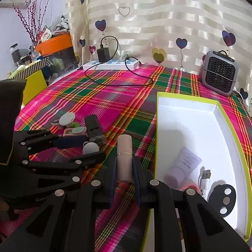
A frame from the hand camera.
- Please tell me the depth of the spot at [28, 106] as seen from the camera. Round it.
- 13 inches
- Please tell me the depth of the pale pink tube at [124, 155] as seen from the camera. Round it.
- 5 inches
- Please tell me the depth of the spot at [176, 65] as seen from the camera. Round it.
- 17 inches
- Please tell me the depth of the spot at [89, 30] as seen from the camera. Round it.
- 17 inches
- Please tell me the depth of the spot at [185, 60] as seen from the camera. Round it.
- 15 inches
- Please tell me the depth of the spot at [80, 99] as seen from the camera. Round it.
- 12 inches
